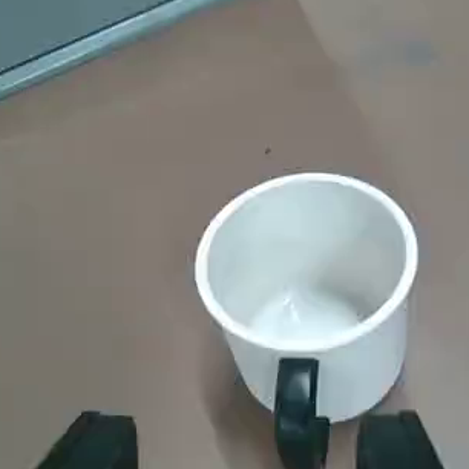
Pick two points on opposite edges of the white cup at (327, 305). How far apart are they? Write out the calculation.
Physical size: about 11.7 cm
Edge pixels: (267, 181), (376, 405)
Apparent size = sqrt((376 - 267)^2 + (405 - 181)^2) = 249 px
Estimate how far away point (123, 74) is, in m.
0.518
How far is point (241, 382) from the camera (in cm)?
31.2
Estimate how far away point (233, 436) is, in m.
0.293
